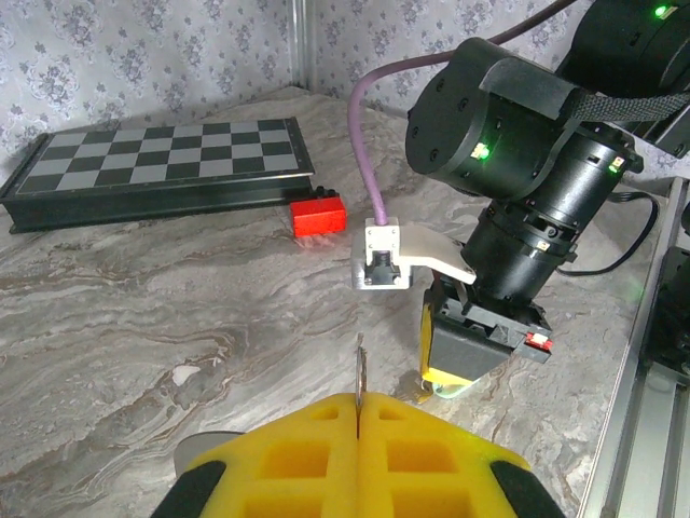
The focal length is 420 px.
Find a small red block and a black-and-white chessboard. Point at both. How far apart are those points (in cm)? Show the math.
Small red block: at (325, 215), depth ≈ 47.8 cm
Black-and-white chessboard: at (123, 175), depth ≈ 50.6 cm
Gap across the image ≈ 25.0 cm
Depth gap = 50.6 - 47.8 = 2.8 cm
Straight-line distance = √(gap across the image² + depth gap²) = √(25.0² + 2.8²) = 25.2 cm
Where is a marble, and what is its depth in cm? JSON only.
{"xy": [152, 334], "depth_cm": 37.5}
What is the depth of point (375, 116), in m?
0.769
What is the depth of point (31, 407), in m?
0.317
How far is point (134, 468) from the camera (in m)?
0.286
